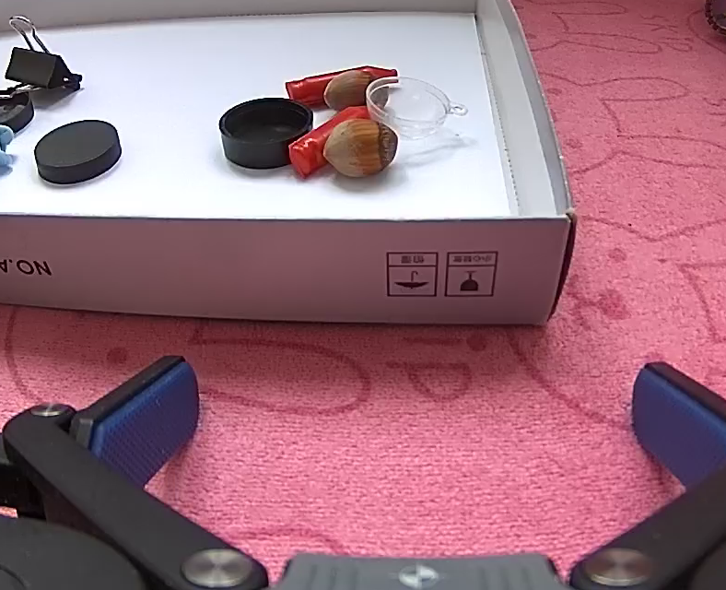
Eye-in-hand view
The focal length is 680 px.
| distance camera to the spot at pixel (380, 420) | 159 mm |
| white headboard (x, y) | white headboard not visible |
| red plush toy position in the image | red plush toy not visible |
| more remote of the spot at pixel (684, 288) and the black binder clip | the black binder clip |
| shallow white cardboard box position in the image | (154, 254) |
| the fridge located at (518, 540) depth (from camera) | not in the image |
